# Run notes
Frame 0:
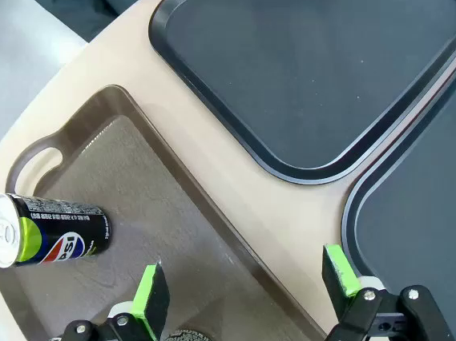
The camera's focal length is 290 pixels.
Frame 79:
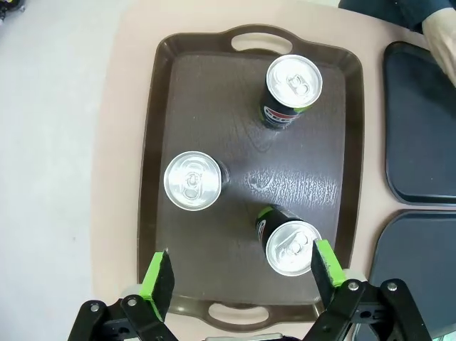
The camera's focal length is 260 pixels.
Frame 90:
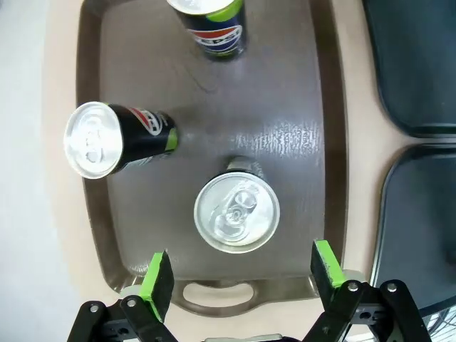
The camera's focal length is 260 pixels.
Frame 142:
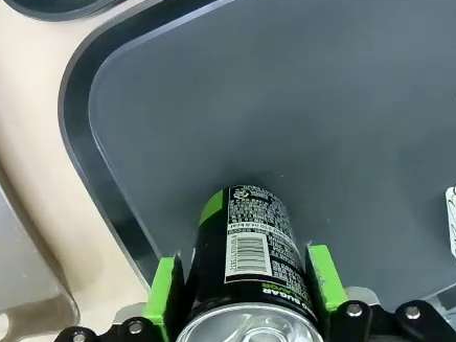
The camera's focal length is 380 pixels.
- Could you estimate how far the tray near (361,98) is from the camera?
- about 19.9 centimeters
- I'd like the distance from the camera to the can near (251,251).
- about 13.5 centimeters
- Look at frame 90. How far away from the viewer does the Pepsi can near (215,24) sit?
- about 15.1 centimeters
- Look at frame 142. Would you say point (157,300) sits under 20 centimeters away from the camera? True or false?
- true
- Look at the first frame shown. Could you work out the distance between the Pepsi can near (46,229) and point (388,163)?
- about 27.5 centimeters
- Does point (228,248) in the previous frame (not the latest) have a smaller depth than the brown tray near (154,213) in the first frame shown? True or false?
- true
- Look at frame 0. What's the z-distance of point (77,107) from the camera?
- about 28.7 centimeters
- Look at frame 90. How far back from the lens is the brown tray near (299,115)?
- about 25.3 centimeters
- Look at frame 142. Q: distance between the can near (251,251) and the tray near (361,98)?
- about 11.5 centimeters
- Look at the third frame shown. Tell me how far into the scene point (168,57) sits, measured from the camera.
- about 25.0 centimeters
